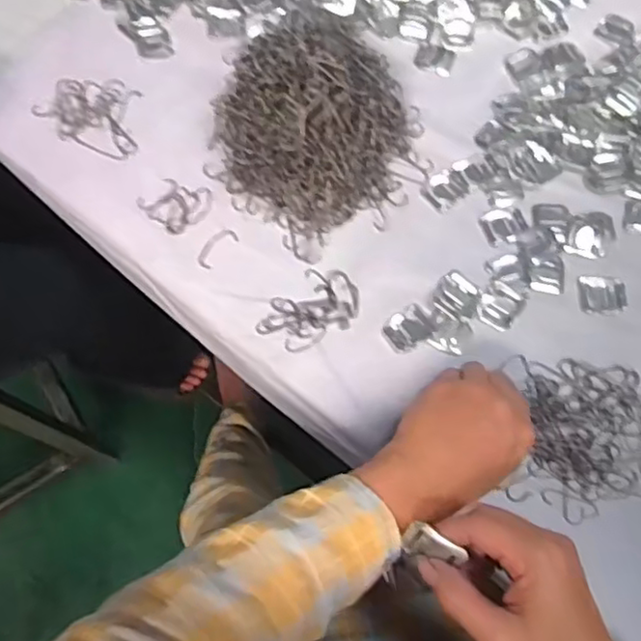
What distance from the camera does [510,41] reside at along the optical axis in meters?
0.63

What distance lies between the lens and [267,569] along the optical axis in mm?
351

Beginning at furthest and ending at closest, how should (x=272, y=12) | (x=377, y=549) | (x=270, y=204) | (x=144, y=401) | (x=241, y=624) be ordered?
1. (x=144, y=401)
2. (x=272, y=12)
3. (x=270, y=204)
4. (x=377, y=549)
5. (x=241, y=624)

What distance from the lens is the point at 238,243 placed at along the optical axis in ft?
1.84

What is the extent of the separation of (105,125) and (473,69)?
344 millimetres

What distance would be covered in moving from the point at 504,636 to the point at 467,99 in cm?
46.3

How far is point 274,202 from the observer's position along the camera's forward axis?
1.870 feet

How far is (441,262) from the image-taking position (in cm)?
55.0

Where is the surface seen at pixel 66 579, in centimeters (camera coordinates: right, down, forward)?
(-48.7, 49.6, 127.8)

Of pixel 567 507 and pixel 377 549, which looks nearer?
pixel 377 549

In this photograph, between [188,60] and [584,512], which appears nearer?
[584,512]

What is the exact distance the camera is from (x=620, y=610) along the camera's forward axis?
18.12 inches

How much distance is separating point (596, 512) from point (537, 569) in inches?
6.79

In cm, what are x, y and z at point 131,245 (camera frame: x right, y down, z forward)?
(-15.9, -6.3, 56.1)

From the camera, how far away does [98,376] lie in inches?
47.16

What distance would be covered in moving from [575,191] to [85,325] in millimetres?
869

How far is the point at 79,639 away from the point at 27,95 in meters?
0.49

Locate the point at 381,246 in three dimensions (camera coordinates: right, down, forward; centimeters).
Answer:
(5.1, -6.2, 55.8)

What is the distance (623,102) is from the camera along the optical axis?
1.908 ft

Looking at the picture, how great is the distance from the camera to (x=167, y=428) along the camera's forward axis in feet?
4.20

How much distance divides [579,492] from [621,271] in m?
0.19

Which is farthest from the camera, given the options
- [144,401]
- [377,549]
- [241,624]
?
[144,401]
